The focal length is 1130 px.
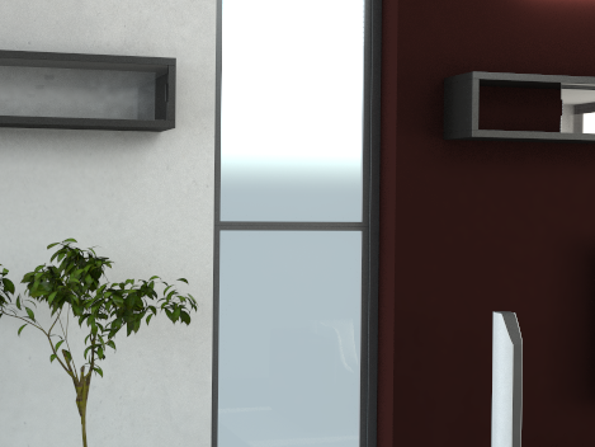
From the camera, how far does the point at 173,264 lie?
511cm

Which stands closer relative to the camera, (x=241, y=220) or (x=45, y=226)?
(x=45, y=226)

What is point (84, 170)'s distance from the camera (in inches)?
196

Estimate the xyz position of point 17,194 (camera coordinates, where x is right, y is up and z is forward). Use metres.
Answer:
(-1.23, 0.12, 4.88)

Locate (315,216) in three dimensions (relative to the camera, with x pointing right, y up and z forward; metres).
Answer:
(0.09, 0.03, 5.54)

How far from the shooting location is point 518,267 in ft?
18.6

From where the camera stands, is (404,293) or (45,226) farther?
(404,293)

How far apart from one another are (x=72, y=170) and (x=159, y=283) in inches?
25.2

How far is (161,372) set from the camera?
201 inches

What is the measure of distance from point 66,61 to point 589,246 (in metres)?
2.81

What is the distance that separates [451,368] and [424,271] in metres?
0.50

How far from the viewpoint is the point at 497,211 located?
561 centimetres

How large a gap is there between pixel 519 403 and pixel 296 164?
1.54 m

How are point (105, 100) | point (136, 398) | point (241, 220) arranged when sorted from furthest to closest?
point (241, 220) → point (136, 398) → point (105, 100)

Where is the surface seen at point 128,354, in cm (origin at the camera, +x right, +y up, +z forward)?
(-76, -59, 506)

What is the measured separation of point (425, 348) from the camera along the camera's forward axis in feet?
18.1

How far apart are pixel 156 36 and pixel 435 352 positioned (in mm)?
2027

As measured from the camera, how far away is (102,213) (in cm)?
500

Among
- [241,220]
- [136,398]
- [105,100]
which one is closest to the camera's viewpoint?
[105,100]

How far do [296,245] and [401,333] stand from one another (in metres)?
0.66

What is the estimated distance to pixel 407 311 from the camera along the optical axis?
5.47m

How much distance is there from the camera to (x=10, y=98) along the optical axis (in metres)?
4.57

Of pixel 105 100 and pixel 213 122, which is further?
pixel 213 122
